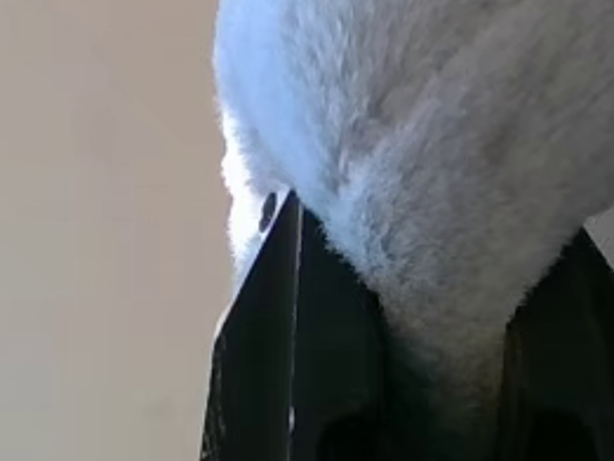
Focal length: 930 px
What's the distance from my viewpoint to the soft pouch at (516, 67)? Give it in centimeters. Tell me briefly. The depth of the soft pouch at (516, 67) is 9.1 cm.
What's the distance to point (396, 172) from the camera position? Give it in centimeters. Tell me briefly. The depth of point (396, 172) is 9.4 cm.
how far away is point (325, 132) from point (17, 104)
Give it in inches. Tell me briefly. Measured point to point, point (17, 104) and point (325, 132) are 6.3 in apart.
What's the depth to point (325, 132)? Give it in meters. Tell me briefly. Seen from the camera, point (325, 132) lies at a depth of 0.099 m.
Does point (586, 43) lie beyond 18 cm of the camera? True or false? false
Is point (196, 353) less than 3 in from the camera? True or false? false
